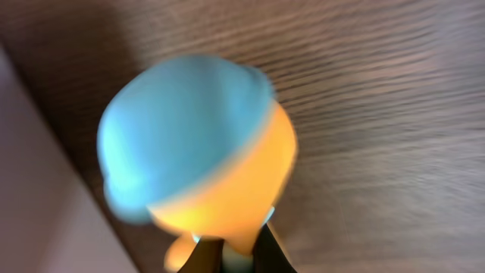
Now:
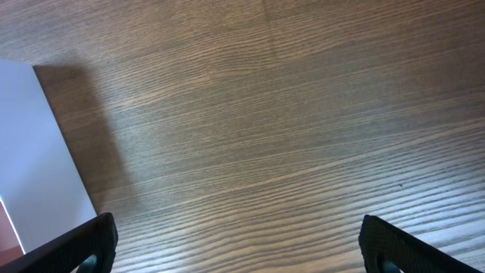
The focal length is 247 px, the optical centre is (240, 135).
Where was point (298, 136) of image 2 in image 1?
out of view
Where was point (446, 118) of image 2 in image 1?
out of view
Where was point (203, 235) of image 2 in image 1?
out of view
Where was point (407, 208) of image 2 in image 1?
out of view
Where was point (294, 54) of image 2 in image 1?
out of view
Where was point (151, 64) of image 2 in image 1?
[264, 16]
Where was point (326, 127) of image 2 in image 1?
out of view
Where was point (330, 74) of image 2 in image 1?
out of view
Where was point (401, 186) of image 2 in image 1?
out of view
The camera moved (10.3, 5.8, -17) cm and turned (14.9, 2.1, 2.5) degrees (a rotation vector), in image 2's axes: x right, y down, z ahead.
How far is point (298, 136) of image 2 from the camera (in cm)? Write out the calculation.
Same point in image 1: out of view, so can't triangulate
Depth ≈ 27.1 cm
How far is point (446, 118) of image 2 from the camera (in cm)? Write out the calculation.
Same point in image 1: out of view, so can't triangulate
Depth ≈ 26.4 cm
